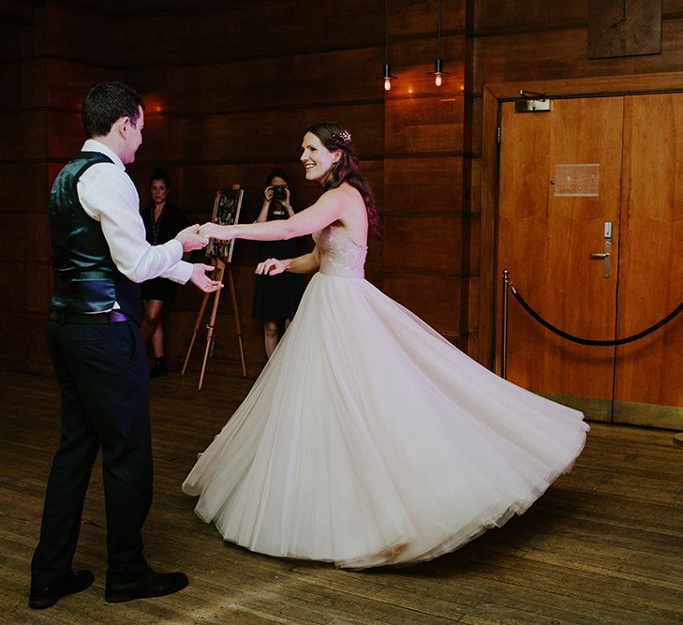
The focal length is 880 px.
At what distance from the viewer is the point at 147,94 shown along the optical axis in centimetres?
791

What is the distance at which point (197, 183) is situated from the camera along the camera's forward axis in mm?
7816

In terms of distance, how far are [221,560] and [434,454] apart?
0.95 metres

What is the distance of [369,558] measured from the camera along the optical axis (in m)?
3.32

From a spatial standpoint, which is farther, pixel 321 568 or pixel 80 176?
pixel 321 568

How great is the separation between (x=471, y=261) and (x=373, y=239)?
2.75 feet

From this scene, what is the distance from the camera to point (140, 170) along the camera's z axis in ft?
26.4

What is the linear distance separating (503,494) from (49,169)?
5.58 meters

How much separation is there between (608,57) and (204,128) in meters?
3.55

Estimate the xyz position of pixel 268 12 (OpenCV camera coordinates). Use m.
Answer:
(-0.61, -2.49, 7.32)

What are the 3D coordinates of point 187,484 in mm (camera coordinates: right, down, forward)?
(-703, 789, 4043)

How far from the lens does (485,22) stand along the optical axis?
6.27m

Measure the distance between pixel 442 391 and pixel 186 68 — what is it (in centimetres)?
517

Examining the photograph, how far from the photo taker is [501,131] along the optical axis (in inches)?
246

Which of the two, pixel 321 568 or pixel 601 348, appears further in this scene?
pixel 601 348

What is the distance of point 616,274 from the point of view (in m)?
5.92

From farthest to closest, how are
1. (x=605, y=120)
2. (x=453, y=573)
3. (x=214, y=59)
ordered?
1. (x=214, y=59)
2. (x=605, y=120)
3. (x=453, y=573)

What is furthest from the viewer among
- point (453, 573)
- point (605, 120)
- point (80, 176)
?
point (605, 120)

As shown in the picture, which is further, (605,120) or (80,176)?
(605,120)

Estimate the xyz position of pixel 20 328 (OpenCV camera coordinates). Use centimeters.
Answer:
(-289, 14, 794)

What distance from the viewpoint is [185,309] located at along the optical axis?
7.91 m

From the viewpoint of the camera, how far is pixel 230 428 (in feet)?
12.8

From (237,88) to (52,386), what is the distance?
2941 mm
